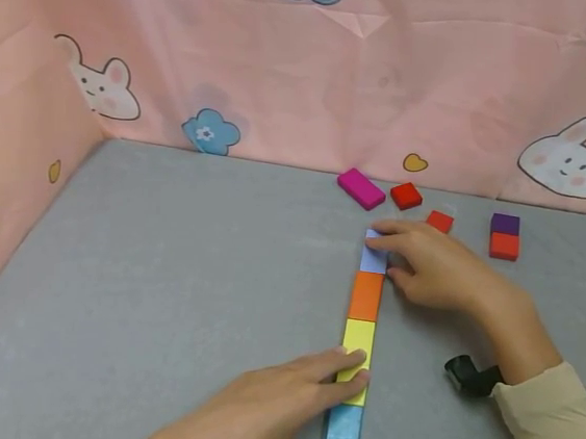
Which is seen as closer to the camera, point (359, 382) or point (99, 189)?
point (359, 382)

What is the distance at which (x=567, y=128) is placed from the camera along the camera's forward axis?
20.20 inches

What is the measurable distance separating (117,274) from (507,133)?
46.2 cm

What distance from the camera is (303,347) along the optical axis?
51.0 cm

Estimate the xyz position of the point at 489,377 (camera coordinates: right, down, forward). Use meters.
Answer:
(0.175, 0.156, 0.435)

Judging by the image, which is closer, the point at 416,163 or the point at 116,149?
the point at 416,163

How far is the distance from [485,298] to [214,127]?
16.13 inches

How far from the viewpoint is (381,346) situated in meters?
0.503

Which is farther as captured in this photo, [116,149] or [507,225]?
[116,149]

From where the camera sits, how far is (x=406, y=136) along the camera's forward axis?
1.932 ft

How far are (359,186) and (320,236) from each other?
0.289ft

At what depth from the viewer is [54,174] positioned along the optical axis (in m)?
0.631

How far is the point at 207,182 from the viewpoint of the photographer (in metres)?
0.648

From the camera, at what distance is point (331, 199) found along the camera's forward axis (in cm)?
62.2

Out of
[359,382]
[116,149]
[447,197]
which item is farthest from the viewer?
[116,149]

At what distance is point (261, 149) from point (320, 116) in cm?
10.4

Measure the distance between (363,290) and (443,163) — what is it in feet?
0.665

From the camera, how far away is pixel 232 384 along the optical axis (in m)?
0.412

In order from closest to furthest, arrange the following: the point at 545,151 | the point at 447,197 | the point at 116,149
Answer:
the point at 545,151 → the point at 447,197 → the point at 116,149

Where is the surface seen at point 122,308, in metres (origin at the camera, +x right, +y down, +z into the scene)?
(-0.172, 0.101, 0.548)

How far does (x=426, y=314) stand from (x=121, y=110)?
0.472 meters

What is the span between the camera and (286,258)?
572mm

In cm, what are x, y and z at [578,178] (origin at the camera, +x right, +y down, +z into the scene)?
(33.9, -5.3, 55.9)
